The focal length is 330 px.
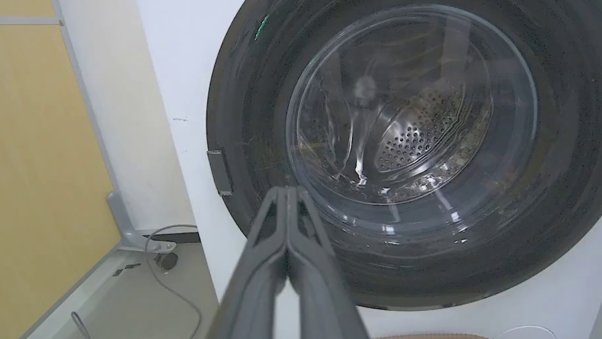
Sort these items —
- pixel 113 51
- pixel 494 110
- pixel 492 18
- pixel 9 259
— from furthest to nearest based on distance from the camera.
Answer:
pixel 113 51 > pixel 9 259 > pixel 494 110 > pixel 492 18

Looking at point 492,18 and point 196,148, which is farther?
point 196,148

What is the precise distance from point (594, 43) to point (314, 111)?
12.35 inches

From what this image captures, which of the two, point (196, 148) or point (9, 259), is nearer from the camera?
point (196, 148)

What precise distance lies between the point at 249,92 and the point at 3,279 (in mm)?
792

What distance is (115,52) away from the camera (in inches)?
37.13

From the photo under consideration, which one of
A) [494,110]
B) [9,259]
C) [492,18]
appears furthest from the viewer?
[9,259]

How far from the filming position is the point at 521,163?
1.402 ft

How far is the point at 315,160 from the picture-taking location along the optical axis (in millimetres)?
482

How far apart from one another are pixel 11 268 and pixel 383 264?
2.839 feet

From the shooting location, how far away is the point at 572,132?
1.231 ft

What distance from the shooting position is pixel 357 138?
477mm

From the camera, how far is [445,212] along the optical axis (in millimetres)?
486

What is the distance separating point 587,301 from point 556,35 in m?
0.425

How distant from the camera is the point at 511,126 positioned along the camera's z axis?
0.433 m

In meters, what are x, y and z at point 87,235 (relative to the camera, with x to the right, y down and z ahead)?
(-0.661, 0.203, 0.982)

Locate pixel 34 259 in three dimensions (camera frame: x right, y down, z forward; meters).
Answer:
(-0.688, 0.231, 0.806)

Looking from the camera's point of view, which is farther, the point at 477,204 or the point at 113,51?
the point at 113,51

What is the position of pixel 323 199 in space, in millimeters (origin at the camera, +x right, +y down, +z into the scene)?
(31, 45, 484)

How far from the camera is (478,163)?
18.78 inches

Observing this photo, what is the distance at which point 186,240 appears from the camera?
1182 millimetres

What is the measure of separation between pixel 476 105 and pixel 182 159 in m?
0.409

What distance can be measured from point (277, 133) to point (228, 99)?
80mm
